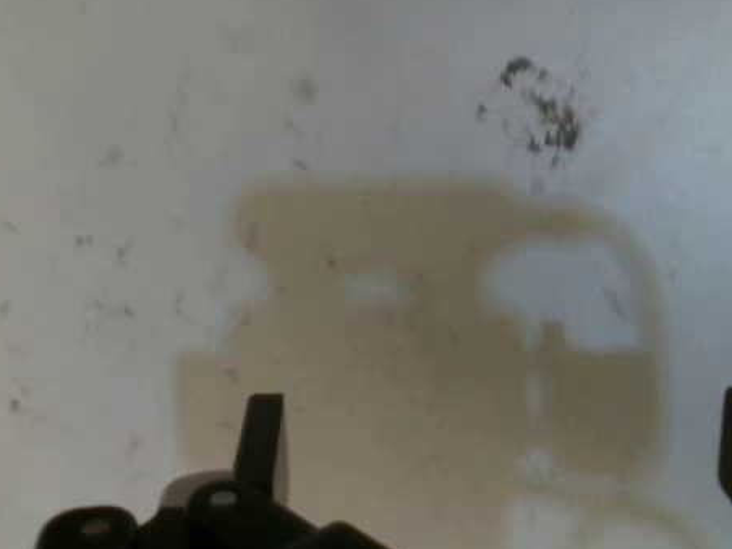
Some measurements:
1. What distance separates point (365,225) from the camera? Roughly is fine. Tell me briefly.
Somewhere near 35 cm.
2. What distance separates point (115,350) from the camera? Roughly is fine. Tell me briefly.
Somewhere near 36 cm.
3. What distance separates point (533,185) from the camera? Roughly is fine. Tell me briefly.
Somewhere near 34 cm.
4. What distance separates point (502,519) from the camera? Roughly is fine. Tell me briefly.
Somewhere near 35 cm.
